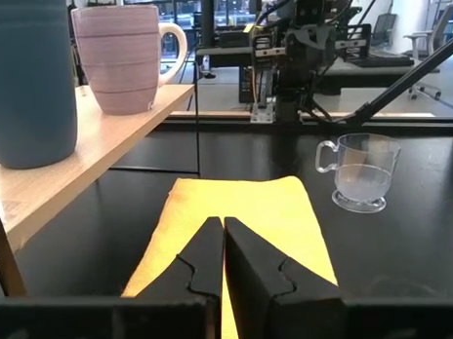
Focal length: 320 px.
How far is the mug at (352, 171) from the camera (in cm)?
43.2
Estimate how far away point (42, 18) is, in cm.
17.8
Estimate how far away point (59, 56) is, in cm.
19.7
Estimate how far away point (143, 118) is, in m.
0.32
